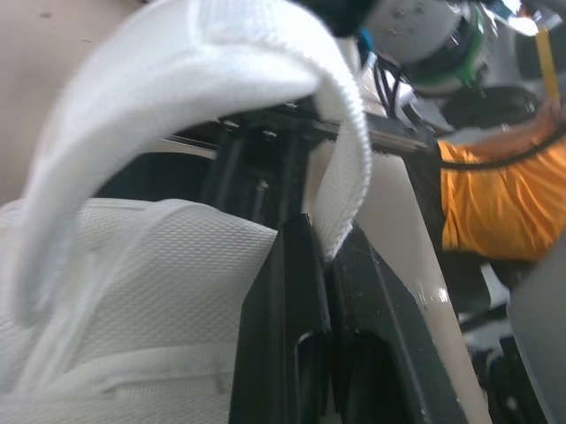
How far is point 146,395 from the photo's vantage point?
0.07 m

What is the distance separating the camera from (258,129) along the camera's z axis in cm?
12.2

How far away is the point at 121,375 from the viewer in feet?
0.24

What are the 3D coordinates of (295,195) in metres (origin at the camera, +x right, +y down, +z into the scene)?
(0.003, -0.005, 0.118)

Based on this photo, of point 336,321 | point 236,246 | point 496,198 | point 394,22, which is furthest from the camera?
point 496,198

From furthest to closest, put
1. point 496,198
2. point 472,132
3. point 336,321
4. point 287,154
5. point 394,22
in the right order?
point 496,198
point 472,132
point 394,22
point 287,154
point 336,321

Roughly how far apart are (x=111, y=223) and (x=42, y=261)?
0.056 ft

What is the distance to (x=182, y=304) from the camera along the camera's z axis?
79mm

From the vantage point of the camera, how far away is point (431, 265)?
256 millimetres

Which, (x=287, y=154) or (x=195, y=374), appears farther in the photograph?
(x=287, y=154)

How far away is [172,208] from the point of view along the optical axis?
0.274ft

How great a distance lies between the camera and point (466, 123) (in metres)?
0.27

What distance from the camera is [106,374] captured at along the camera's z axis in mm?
73

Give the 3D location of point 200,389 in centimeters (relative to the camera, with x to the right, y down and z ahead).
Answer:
(-1.8, 3.7, 7.2)

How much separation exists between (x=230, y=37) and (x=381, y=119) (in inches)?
3.20

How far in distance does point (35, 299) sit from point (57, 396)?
0.80 inches

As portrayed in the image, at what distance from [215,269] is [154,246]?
15 millimetres

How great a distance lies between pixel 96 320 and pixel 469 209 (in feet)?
3.14

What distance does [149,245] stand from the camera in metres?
0.08

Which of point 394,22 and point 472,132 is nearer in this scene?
point 394,22

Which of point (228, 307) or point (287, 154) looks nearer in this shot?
point (228, 307)

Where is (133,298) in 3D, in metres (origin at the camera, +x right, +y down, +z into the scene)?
(-0.034, 0.019, 0.077)
